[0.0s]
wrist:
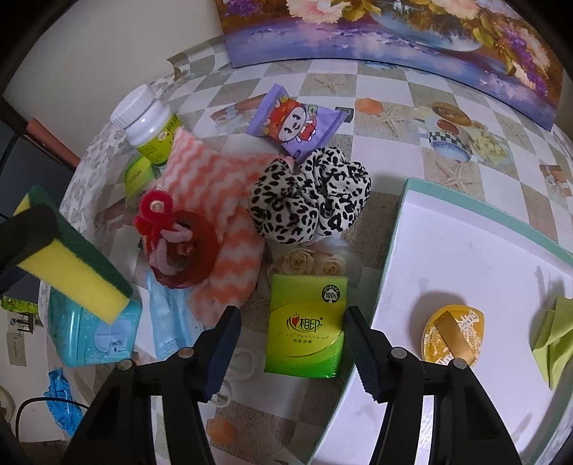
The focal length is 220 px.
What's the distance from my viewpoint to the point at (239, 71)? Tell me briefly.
Estimated at 260 mm.
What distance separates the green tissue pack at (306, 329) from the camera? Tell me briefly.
It's about 121 mm away.
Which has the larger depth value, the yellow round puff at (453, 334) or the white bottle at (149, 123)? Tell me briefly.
The white bottle is the farther one.
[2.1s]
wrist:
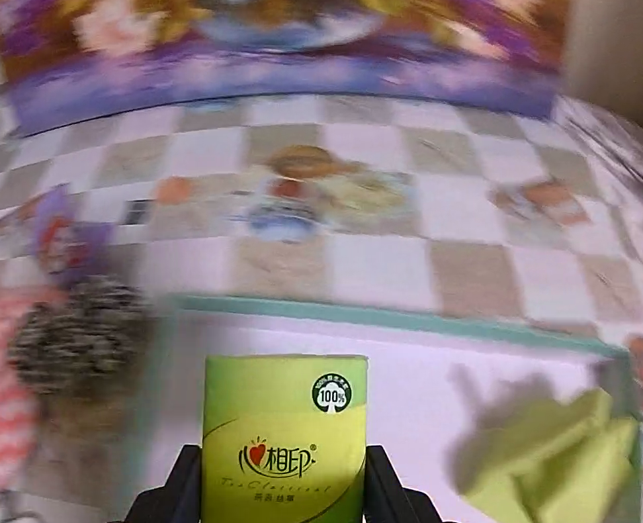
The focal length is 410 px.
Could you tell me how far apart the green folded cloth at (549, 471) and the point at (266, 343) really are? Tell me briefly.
Best guess: 178 mm.
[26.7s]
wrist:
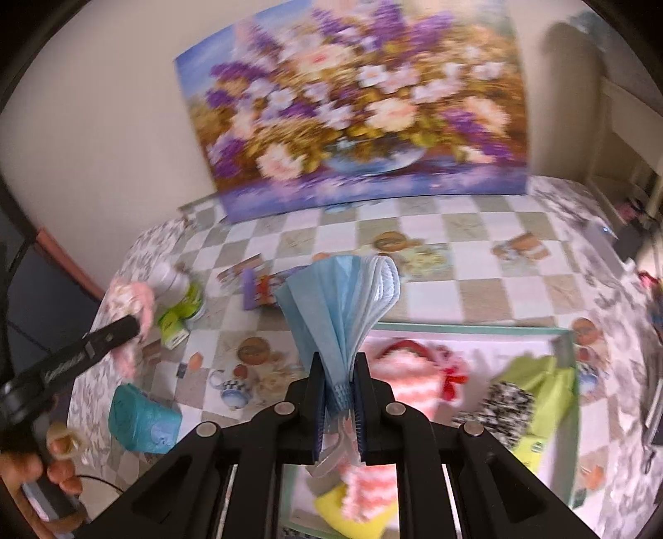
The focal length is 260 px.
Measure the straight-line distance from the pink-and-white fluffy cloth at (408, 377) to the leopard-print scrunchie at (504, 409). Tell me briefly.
Approximately 95 mm.
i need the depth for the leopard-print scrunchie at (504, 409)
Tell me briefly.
The depth is 168 mm.
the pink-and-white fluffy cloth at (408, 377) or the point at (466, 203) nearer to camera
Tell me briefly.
Going with the pink-and-white fluffy cloth at (408, 377).
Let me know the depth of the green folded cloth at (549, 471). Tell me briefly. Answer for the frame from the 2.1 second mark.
Estimated at 173 mm.
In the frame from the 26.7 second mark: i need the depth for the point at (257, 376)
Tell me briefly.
295 mm, roughly.
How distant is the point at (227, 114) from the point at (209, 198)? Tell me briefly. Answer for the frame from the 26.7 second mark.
218 mm
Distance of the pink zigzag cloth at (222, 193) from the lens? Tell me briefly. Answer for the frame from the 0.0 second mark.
138 mm.
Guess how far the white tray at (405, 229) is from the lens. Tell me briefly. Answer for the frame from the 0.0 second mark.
It's roughly 143 mm from the lens.
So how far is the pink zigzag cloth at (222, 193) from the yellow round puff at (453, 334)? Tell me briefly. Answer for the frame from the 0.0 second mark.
They're about 175 mm apart.
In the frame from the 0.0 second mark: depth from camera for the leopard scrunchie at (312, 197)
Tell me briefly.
The camera is 141 mm from the leopard scrunchie at (312, 197).
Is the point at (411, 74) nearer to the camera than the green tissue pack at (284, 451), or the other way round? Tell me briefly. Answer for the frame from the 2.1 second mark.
It's the green tissue pack at (284, 451).
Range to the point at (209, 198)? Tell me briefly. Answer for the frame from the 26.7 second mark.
It's 503 mm away.
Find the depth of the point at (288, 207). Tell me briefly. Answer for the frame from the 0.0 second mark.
Depth: 131 mm.
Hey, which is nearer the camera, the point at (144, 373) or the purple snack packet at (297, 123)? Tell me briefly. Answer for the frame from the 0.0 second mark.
The point at (144, 373).
